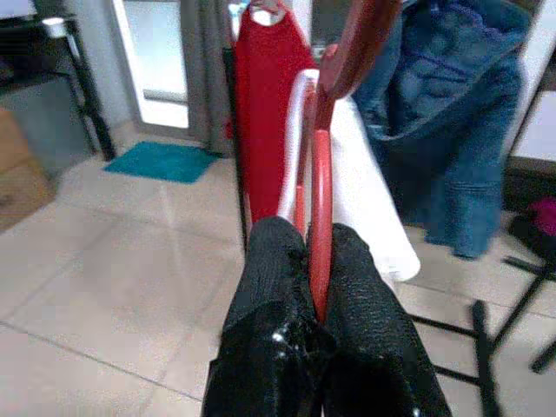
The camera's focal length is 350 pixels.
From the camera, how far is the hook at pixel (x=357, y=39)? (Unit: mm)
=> About 62 mm.
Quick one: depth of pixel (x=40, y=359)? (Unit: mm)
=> About 888 mm.
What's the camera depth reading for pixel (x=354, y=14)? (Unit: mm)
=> About 60 mm.
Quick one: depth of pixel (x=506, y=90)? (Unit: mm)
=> About 441 mm.
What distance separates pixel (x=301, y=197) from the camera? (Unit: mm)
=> About 151 mm.
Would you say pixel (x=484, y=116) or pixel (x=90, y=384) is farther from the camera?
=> Pixel (x=90, y=384).
